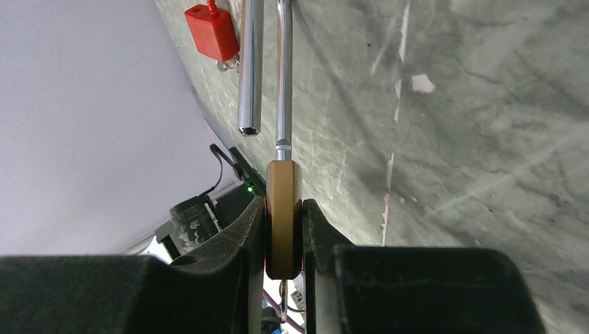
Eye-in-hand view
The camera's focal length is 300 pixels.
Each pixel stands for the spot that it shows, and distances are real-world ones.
The vector from the spot at 555,95 to the spot at 258,231 has a length of 8.5 centimetres.
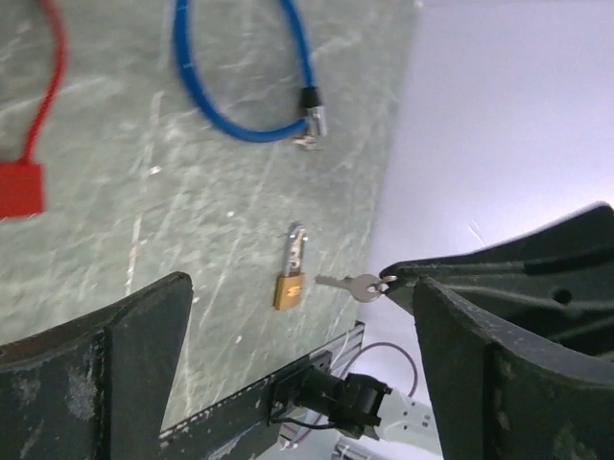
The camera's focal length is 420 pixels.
The vector from the spot at 358,26 to the spot at 240,85 has a length of 29.9 centimetres.
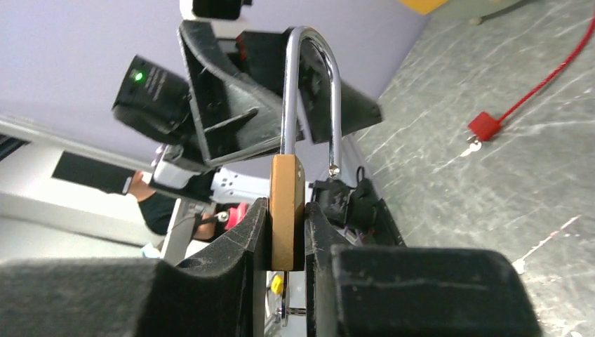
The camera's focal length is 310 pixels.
The vector from the spot at 280,181 to the spot at 384,140 has a length of 60.9 centimetres.
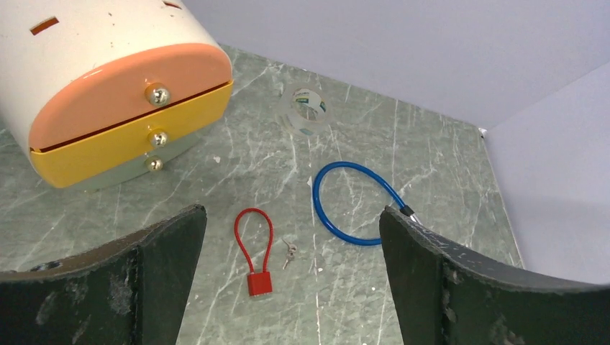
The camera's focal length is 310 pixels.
The vector from the spot at 67,15 to the spot at 32,29 has a length of 2.8 centimetres.
